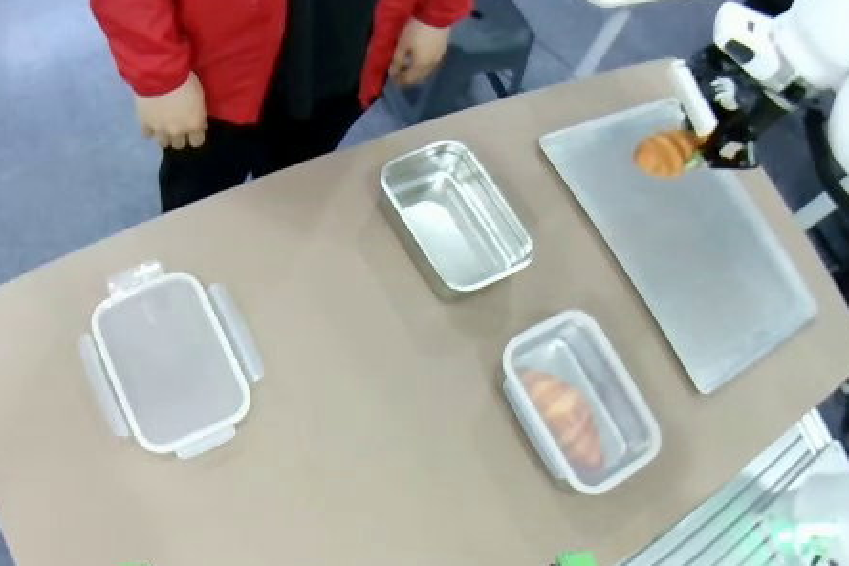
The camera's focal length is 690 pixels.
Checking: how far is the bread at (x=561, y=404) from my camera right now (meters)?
0.736 m, roughly.
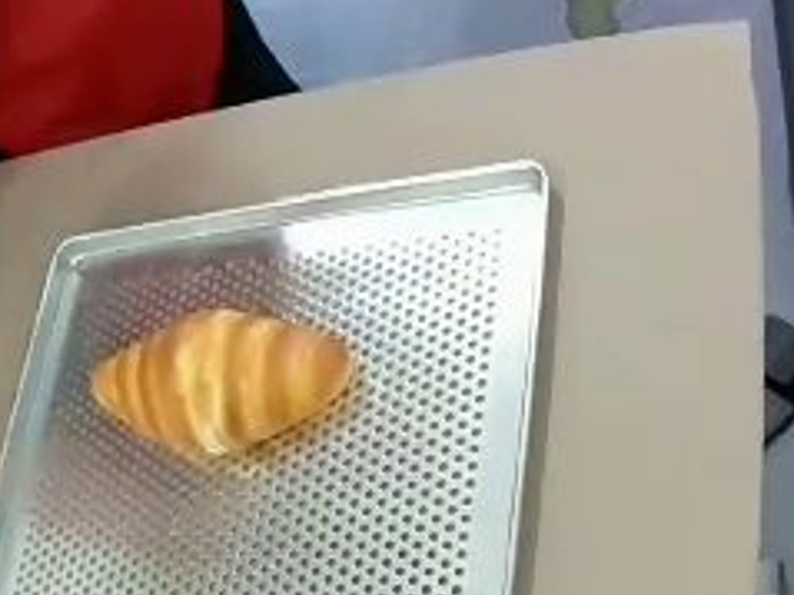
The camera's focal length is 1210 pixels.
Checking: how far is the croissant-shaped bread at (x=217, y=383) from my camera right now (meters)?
0.563 m, roughly.
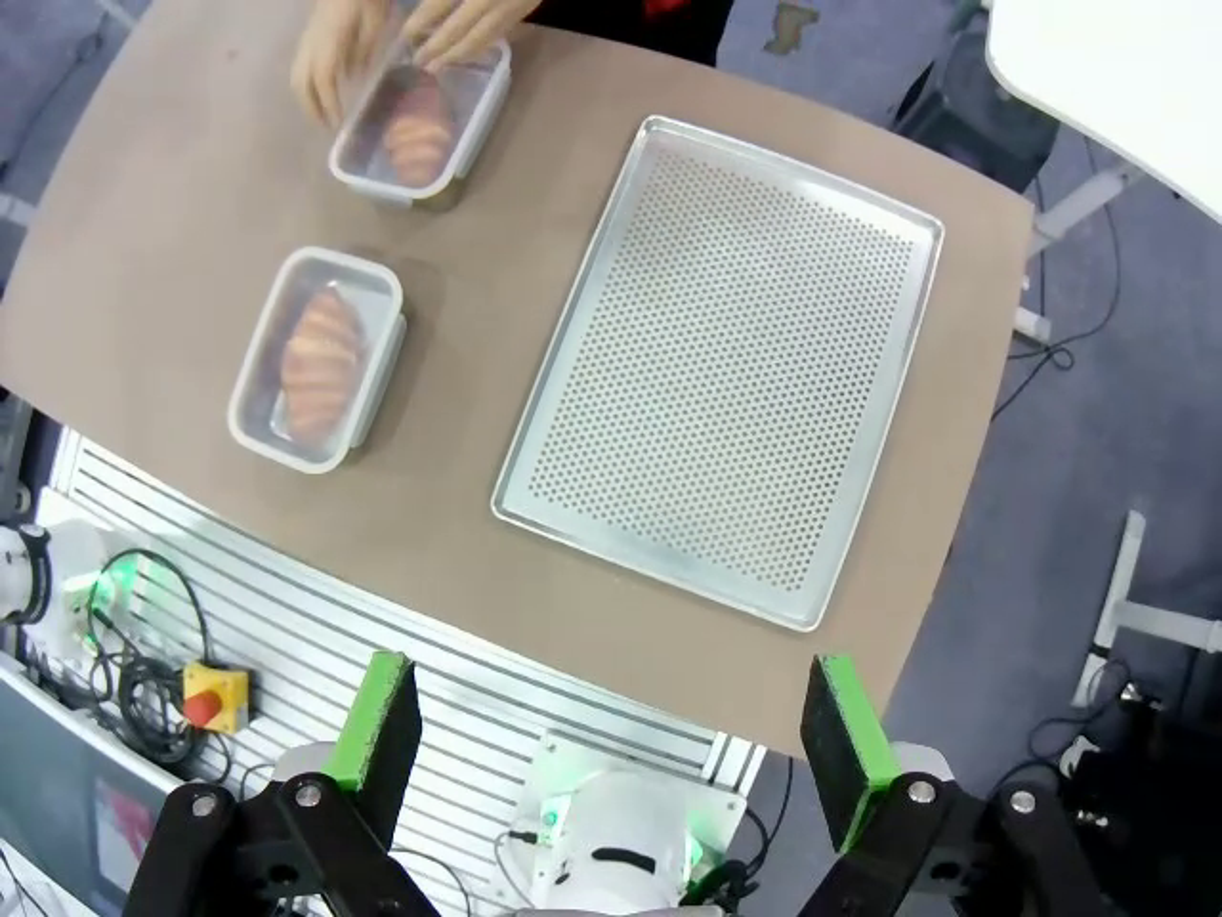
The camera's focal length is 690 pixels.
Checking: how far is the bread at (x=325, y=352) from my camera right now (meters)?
0.587 m, roughly.
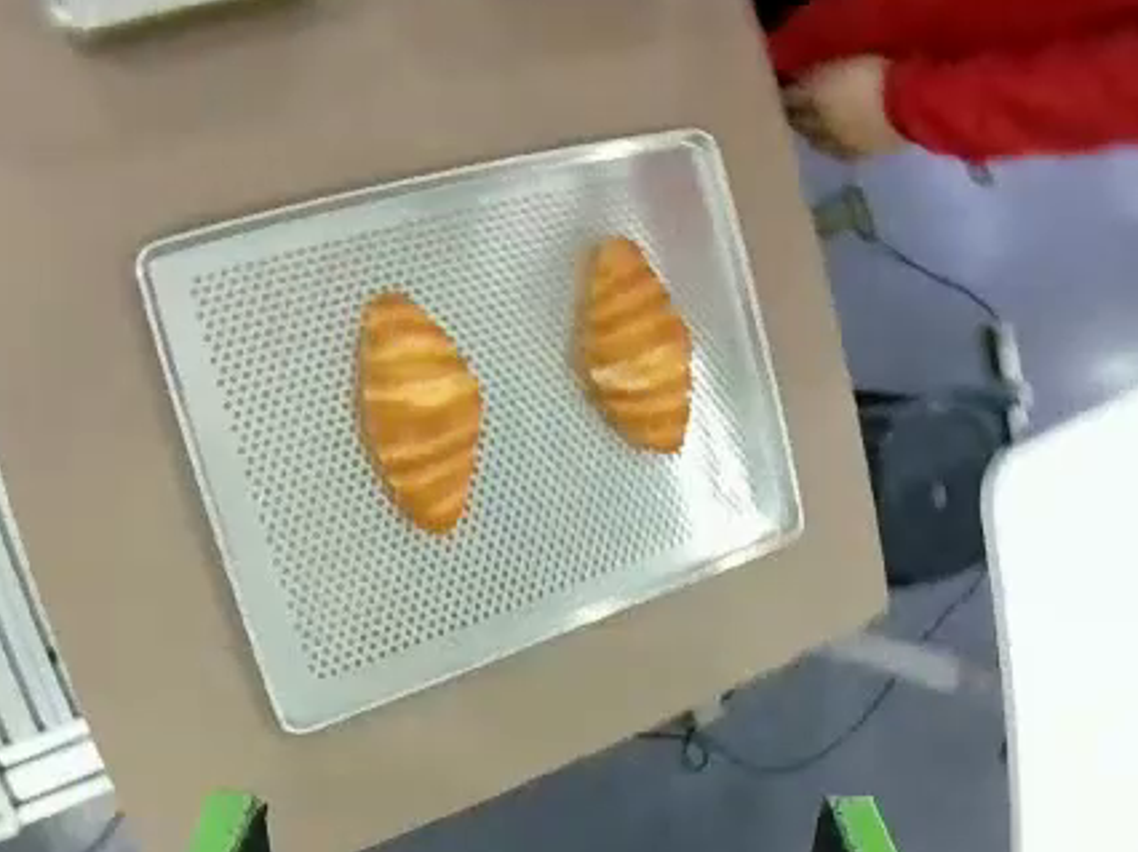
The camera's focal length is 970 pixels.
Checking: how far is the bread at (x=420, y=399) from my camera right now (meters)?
0.547 m, roughly.
